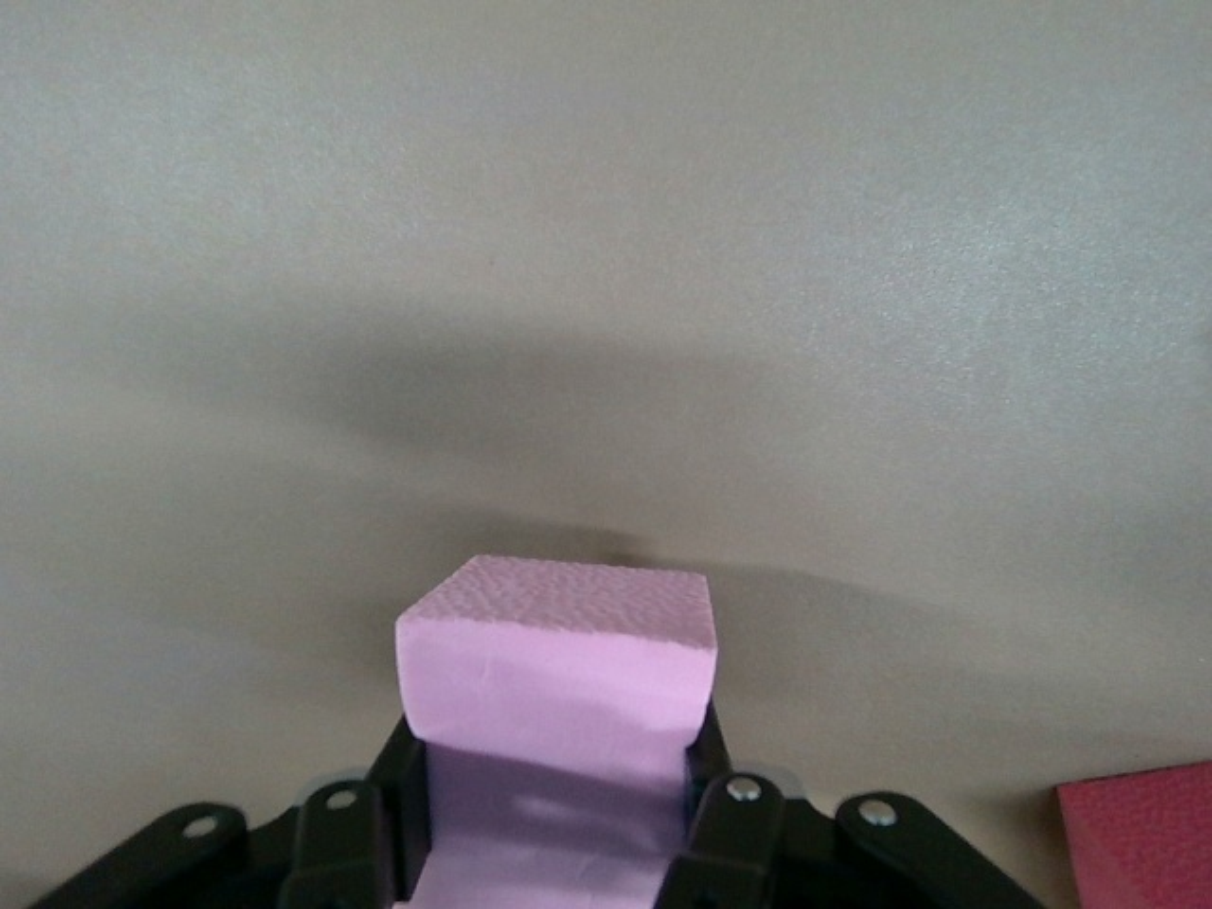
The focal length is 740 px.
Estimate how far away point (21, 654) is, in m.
0.269
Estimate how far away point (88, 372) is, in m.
0.249
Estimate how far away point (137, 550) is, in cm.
25.6
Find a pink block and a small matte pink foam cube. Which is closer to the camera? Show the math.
Pink block: at (1139, 828), depth ~ 20.0 cm
Small matte pink foam cube: at (570, 667), depth ~ 12.3 cm
Compare the depths: 12.3 < 20.0
Answer: small matte pink foam cube
